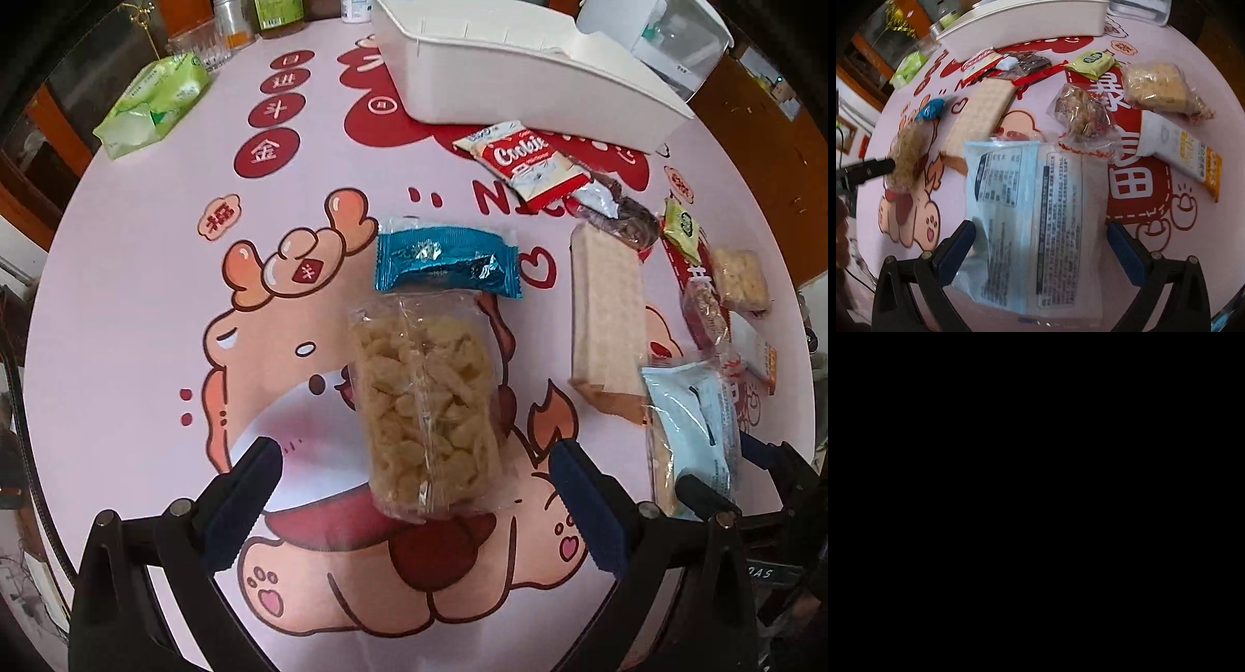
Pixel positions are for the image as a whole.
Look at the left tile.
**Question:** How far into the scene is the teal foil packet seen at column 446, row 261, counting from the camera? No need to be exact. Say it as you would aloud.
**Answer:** Sixteen centimetres.

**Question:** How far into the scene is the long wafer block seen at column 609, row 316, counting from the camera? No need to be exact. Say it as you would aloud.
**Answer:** Seventeen centimetres.

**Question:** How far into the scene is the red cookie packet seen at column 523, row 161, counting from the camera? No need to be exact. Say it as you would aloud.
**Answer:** Nineteen centimetres.

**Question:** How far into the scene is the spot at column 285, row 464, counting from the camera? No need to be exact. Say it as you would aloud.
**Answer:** Fifteen centimetres.

